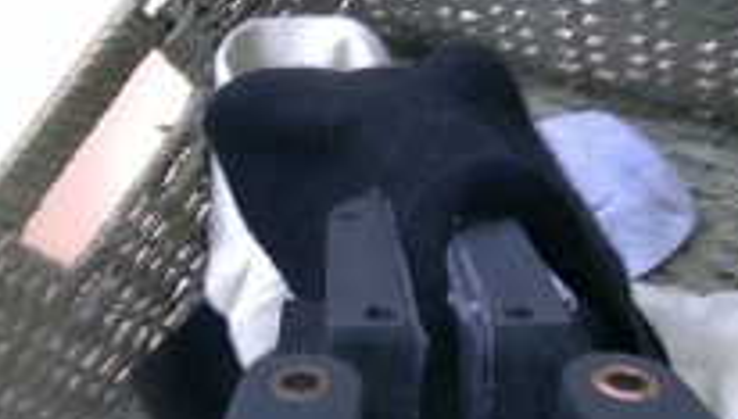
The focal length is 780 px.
(1) Tell me how far into the scene pixel (x=59, y=288) sits, measured from the camera. Give it in inches. Roughly is fine. Number only.
Solution: 10
(2) Quick check: how far is pixel (x=707, y=270) from pixel (x=367, y=41) (inches)? Roughly is fine. Number only.
Solution: 6
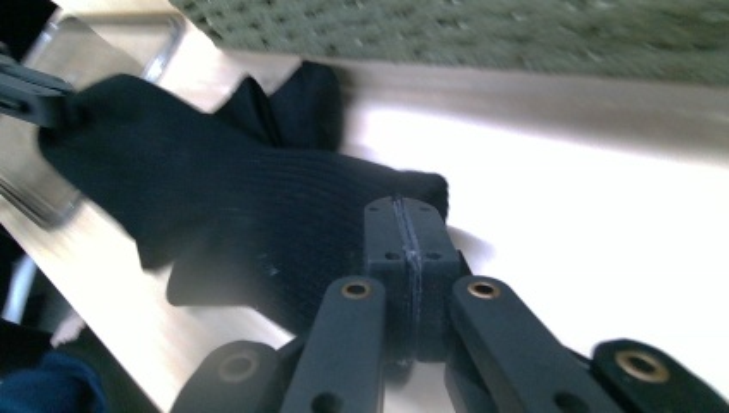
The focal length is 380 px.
(3) Tell me how far into the scene pixel (x=296, y=394) sits, measured from the camera. Give it in inches. Roughly is fine. Number only.
Solution: 2
(4) Quick check: how far is pixel (x=318, y=36) from pixel (x=296, y=394) (inches)? Roughly is fine. Number only.
Solution: 7
